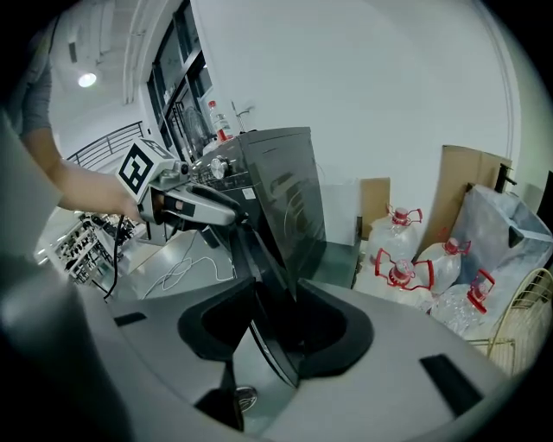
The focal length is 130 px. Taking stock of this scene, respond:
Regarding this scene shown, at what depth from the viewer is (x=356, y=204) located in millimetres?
767

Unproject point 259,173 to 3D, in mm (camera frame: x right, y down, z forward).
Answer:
(-47, -122, 353)

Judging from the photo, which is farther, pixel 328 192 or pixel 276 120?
pixel 276 120

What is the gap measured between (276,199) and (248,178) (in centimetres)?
12.4

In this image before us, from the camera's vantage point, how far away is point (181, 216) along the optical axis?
162 millimetres

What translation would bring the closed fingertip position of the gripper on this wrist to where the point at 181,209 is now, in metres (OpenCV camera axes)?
(-0.127, -0.063, 0.052)

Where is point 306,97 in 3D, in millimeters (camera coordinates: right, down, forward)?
(199, -798, 677)

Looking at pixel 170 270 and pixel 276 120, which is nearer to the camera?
pixel 276 120

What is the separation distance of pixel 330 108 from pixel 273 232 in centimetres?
84.9

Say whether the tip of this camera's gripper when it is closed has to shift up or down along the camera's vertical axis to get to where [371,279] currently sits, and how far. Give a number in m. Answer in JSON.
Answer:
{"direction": "down", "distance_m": 0.166}

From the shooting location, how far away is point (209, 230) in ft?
4.291

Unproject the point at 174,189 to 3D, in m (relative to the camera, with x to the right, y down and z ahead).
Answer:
(-0.149, -0.040, 0.161)

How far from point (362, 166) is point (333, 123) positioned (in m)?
0.340

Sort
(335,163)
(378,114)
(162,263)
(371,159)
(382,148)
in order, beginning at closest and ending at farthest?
(378,114), (382,148), (371,159), (335,163), (162,263)

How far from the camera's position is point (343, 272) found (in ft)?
2.480

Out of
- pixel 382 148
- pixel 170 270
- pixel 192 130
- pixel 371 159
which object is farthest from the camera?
pixel 192 130

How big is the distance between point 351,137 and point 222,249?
5.014 feet

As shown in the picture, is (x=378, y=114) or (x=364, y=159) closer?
(x=378, y=114)

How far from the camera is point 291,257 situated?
547mm

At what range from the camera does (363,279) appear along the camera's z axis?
39.7 centimetres

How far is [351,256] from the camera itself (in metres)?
0.831

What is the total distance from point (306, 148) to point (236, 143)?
15.80 inches

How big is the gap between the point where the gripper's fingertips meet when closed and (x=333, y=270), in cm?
84.2

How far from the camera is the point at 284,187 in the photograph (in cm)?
46.0

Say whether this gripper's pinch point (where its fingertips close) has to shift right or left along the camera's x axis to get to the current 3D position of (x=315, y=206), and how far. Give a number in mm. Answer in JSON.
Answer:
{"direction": "right", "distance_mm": 231}

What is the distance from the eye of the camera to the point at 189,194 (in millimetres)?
169

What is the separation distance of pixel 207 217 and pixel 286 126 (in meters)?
1.006
